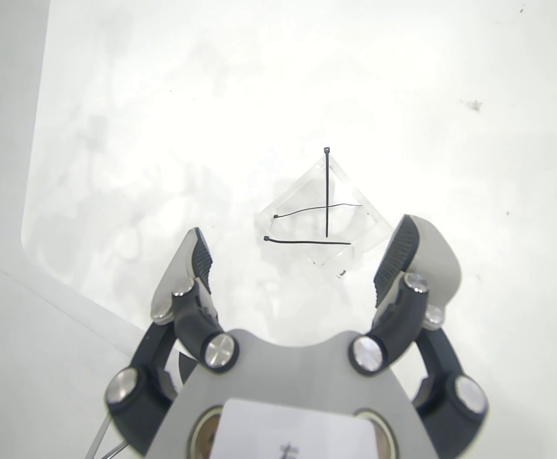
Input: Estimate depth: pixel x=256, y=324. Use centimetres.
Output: 24 centimetres
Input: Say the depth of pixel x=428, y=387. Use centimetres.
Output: 7 centimetres
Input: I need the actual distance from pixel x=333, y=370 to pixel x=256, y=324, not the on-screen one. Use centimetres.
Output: 22 centimetres
